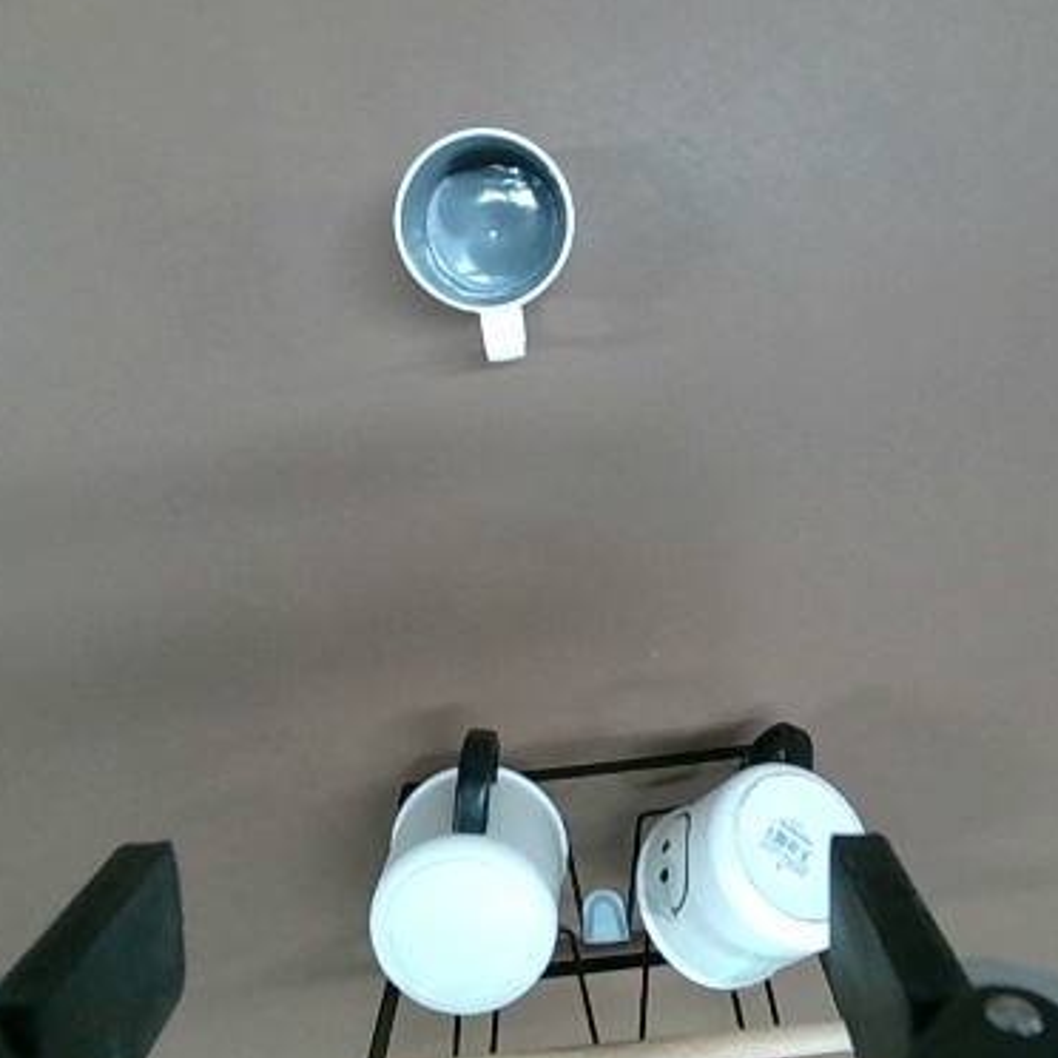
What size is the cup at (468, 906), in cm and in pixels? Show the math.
Actual size ≈ 11.5 cm
Edges: (439, 1011), (506, 773)
Size in pixels = √((506 − 439)² + (1011 − 773)²) = 247 px
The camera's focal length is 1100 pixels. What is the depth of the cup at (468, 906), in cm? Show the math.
Distance = focal length × actual size ÷ size in pixels = 1100 × 11.5 ÷ 247 = 51.2 cm
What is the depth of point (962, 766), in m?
0.66
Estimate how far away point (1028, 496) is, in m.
0.63
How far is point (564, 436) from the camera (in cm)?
62.2
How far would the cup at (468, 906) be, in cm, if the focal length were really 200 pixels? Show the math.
Distance = focal length × actual size ÷ size in pixels = 200 × 11.5 ÷ 247 = 9.3 cm
